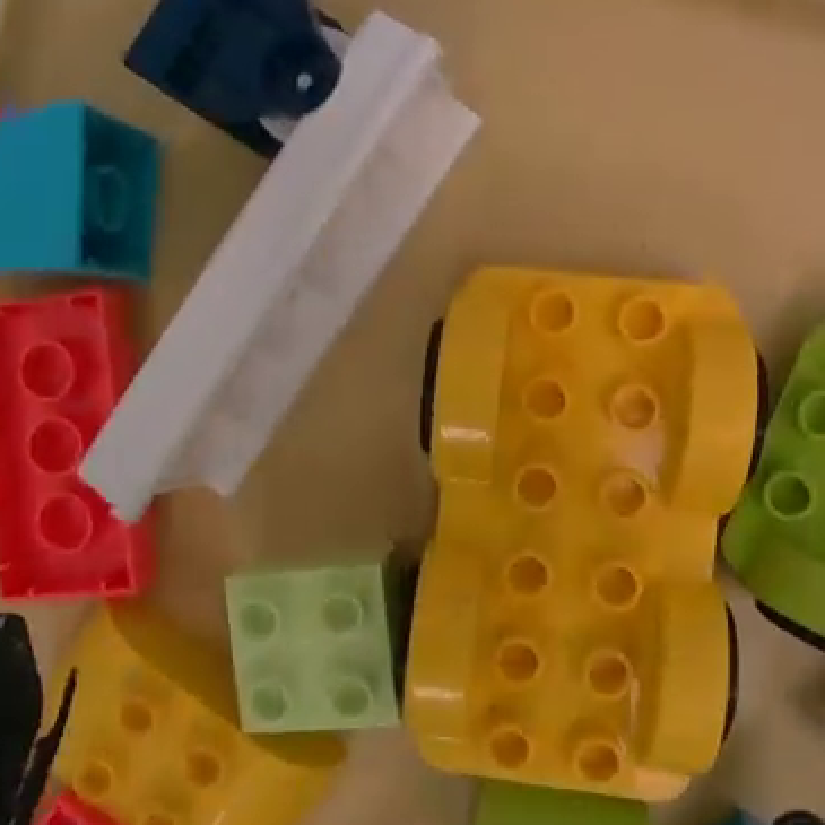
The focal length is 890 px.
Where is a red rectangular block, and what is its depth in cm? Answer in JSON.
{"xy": [57, 441], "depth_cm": 18.9}
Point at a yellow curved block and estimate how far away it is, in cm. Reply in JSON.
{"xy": [170, 758], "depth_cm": 17.6}
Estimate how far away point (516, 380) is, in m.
0.164
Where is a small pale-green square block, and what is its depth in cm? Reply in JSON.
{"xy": [313, 649], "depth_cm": 17.2}
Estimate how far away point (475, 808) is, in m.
0.191
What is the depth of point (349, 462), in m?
0.193
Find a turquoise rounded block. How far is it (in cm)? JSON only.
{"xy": [48, 193], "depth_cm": 17.1}
